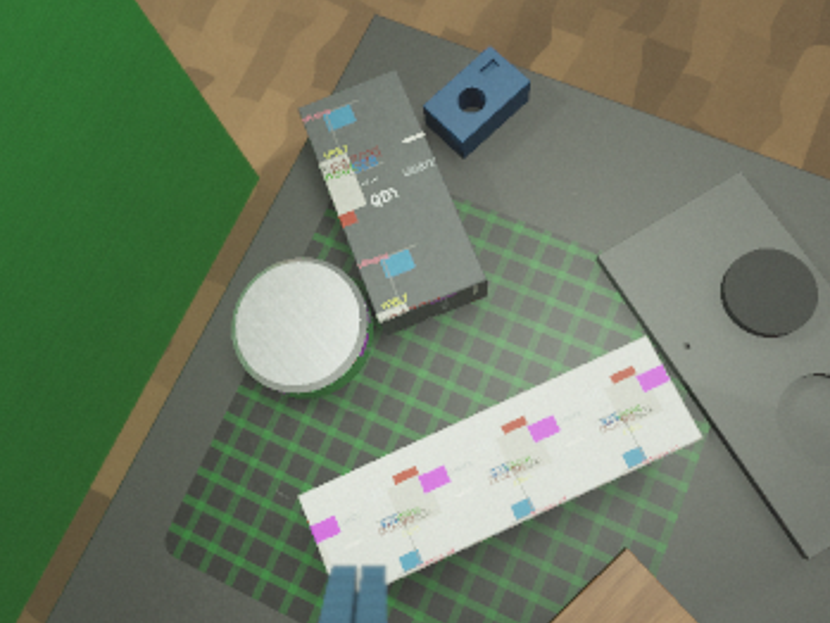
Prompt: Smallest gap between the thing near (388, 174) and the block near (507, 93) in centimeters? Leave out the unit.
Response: 0.8

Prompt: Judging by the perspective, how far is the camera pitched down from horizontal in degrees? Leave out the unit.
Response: 76

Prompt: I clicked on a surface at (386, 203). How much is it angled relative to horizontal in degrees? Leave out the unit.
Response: 0

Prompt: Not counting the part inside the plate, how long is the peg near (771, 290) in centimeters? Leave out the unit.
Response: 0.9

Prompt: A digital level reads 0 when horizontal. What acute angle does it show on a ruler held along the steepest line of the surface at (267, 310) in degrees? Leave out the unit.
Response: 0

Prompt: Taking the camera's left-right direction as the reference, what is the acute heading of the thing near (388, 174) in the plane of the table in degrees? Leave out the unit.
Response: 69

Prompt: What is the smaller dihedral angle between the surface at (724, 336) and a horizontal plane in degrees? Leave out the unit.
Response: 1

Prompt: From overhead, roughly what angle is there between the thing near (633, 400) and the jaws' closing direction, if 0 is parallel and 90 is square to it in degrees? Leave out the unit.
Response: 24

